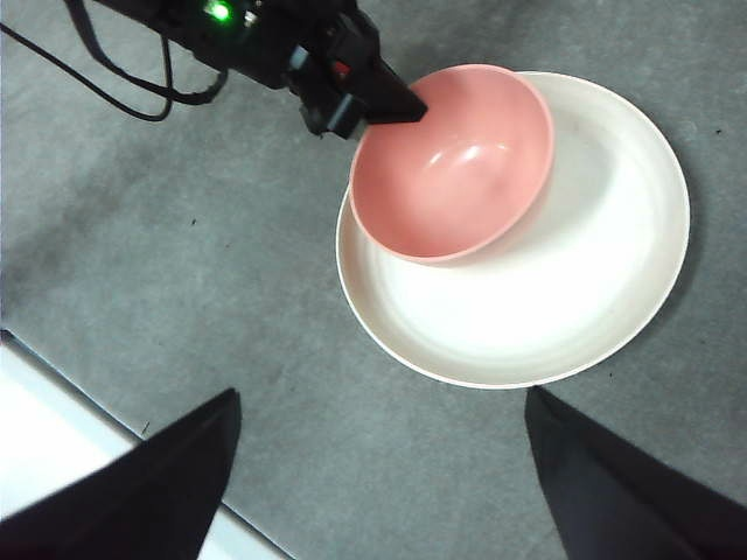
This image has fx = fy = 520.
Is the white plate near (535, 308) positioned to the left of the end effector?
No
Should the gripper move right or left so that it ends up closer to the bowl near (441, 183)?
right
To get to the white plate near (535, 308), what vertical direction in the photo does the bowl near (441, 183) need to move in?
down
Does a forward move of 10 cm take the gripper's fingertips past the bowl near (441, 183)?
No
